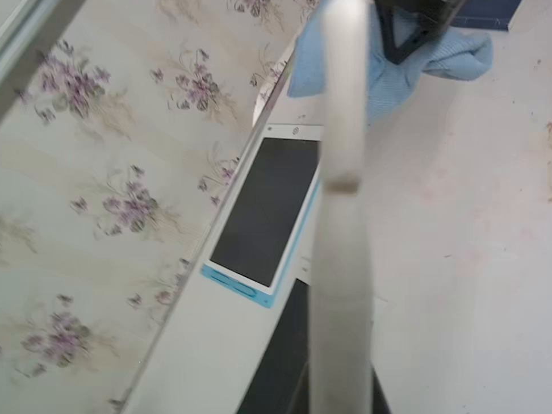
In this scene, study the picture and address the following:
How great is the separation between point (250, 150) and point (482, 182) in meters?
0.466

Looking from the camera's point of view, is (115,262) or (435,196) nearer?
(435,196)

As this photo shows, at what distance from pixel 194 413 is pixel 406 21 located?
547mm

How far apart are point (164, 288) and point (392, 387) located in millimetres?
475

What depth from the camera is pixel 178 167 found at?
742 mm

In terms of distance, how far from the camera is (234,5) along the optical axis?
2.454 ft

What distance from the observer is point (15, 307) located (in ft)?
2.061

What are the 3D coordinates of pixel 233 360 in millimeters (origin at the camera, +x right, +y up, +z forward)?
(-51, -195, 577)

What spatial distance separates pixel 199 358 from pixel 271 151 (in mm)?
332

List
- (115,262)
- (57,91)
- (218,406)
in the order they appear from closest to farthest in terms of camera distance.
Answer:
(218,406) → (57,91) → (115,262)

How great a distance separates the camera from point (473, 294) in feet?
1.259

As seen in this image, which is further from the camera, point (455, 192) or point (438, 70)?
point (455, 192)

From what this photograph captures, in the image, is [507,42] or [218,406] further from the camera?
[218,406]

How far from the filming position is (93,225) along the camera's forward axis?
0.675m

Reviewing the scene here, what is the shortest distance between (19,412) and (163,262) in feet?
0.856

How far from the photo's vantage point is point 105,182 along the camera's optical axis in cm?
67.4

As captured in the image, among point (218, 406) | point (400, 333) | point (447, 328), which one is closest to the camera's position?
point (447, 328)

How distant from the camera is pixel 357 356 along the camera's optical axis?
68mm

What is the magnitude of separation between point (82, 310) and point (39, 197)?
178 mm

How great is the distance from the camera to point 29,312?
640 millimetres

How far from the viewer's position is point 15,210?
23.98 inches

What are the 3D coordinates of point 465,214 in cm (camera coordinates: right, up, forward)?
(22.3, -0.8, 41.9)

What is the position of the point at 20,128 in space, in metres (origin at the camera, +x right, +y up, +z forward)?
(-0.350, 0.109, 0.596)
